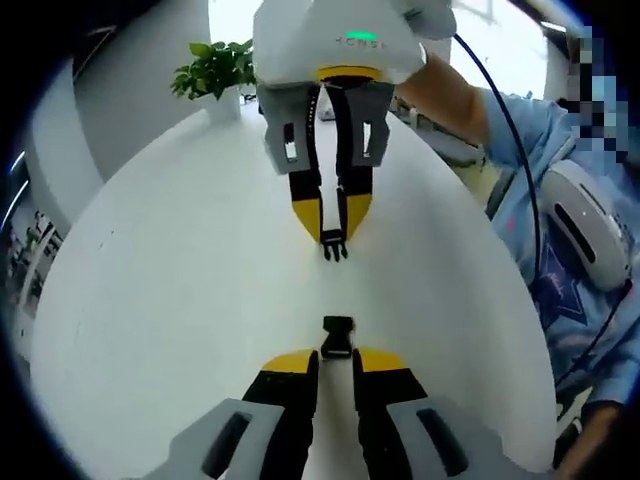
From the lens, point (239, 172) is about 28.5 centimetres away.
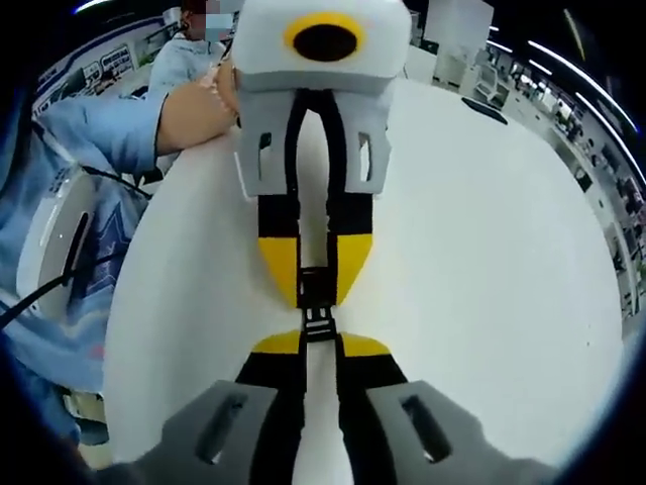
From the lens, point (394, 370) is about 6.3 centimetres away.
